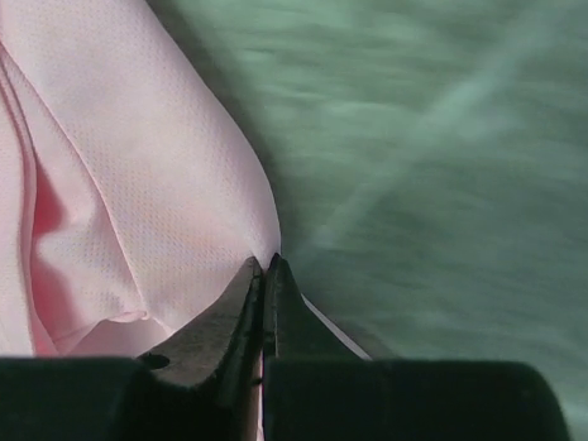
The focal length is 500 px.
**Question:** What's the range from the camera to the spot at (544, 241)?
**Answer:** 13.5 centimeters

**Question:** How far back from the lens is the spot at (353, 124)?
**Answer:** 12.9 centimeters

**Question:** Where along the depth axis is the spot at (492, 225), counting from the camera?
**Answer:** 13.5 centimeters

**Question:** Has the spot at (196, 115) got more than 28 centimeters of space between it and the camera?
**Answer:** nope

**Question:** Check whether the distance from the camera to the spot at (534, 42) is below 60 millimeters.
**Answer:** nope

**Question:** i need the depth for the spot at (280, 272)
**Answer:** 12.8 centimeters

